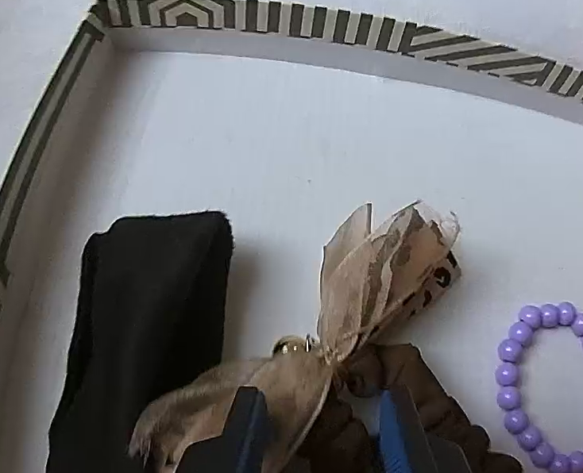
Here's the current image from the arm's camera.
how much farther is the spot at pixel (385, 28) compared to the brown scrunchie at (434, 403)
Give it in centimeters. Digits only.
5.6
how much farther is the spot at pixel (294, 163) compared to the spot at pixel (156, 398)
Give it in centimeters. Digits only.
8.0
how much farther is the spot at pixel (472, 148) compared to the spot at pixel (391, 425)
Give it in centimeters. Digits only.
11.3
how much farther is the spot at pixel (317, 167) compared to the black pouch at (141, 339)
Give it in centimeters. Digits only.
7.5
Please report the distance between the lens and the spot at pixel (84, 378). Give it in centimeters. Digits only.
13.8
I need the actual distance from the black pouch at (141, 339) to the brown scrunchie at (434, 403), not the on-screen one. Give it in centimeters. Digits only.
9.5
